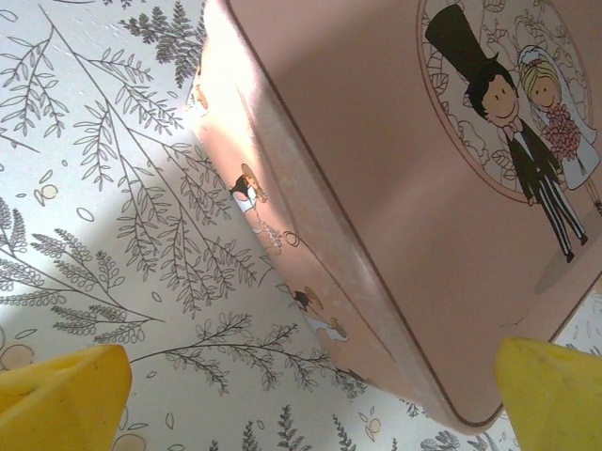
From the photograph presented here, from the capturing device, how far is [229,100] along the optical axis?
13.3 centimetres

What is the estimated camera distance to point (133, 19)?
0.591 ft

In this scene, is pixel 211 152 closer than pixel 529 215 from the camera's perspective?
No

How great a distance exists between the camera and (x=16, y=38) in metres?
0.16

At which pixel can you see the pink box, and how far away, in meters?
(404, 216), 0.125 meters

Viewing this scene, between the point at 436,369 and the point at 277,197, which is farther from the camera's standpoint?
the point at 277,197

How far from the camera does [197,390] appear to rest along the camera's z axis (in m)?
0.17

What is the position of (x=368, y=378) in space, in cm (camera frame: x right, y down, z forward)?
(3.0, 7.0, 16.8)

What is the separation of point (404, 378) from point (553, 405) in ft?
0.22

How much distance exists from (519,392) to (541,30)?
176mm

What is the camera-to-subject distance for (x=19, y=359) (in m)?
0.14

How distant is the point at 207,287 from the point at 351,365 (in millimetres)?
79

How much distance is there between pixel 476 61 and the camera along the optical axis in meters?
0.15

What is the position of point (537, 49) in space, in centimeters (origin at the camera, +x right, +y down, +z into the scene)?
(11.2, -8.5, 17.4)

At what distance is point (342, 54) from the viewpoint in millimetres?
123

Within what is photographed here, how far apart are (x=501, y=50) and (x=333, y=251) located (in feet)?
0.40

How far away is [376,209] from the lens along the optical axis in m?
0.12

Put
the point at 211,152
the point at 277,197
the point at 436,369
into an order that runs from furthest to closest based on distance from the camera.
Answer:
the point at 211,152, the point at 277,197, the point at 436,369
